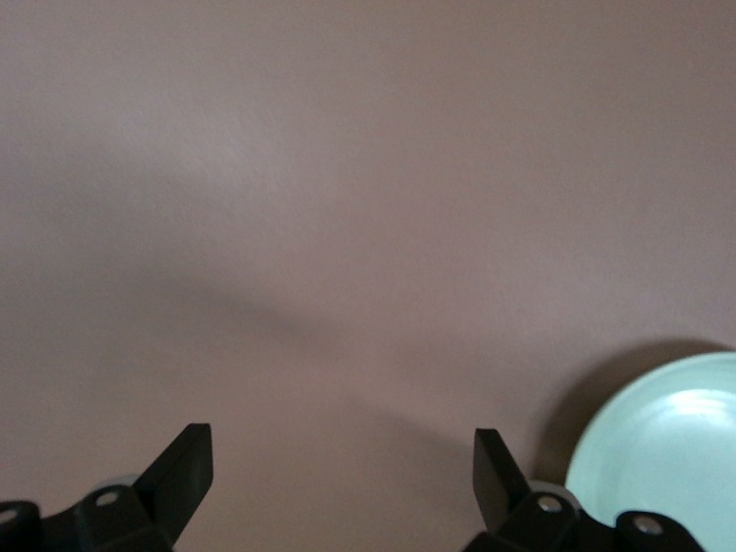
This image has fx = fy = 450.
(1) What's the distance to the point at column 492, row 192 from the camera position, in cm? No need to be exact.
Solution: 29 cm
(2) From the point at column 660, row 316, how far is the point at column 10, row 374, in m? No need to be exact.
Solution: 0.45 m
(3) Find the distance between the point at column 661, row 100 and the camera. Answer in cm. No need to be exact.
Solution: 29 cm
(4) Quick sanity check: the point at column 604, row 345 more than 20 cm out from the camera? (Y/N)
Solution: Y
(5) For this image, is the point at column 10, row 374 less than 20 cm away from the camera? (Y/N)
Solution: N
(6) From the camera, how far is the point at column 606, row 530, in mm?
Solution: 102 mm
